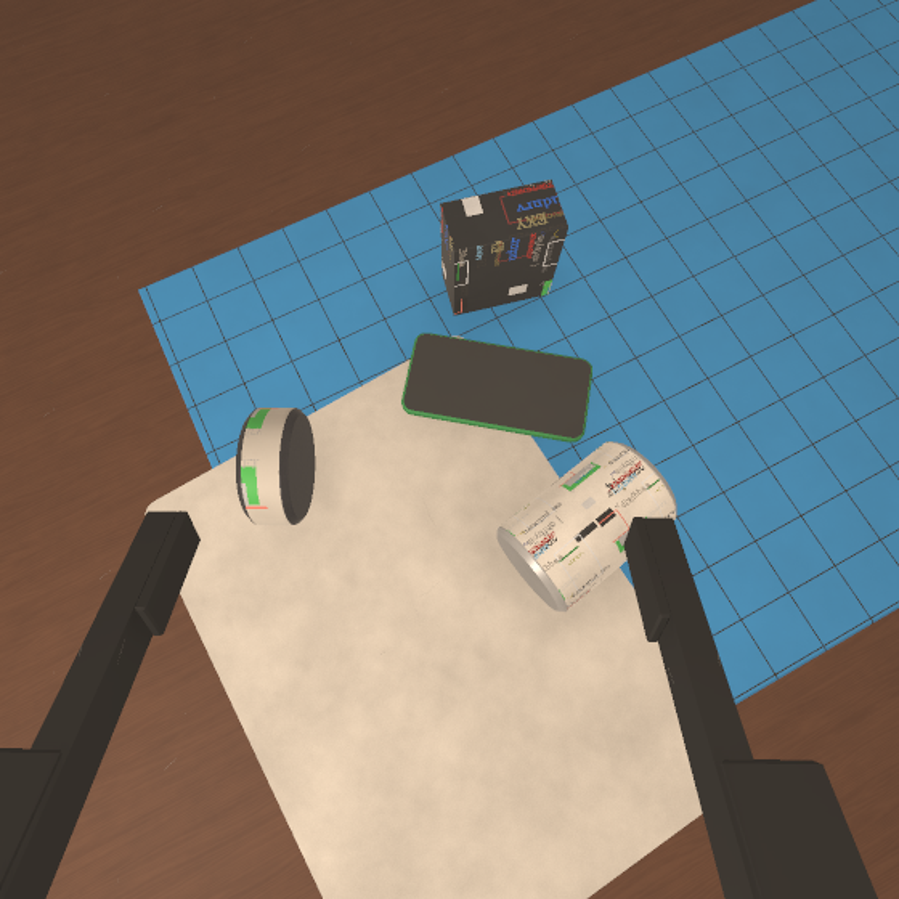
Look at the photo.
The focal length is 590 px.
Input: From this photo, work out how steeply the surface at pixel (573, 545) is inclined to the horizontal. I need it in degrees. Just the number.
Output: 7
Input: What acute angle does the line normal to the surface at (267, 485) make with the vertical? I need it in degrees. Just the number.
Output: 32
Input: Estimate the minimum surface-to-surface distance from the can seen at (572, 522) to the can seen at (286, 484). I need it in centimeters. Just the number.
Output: 14.2
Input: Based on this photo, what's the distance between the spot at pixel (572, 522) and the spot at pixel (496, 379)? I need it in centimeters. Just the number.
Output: 15.0
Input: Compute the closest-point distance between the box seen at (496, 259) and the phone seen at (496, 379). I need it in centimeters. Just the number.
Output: 2.3
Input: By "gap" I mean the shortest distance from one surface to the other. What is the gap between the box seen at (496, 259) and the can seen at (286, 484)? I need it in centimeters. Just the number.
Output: 15.4
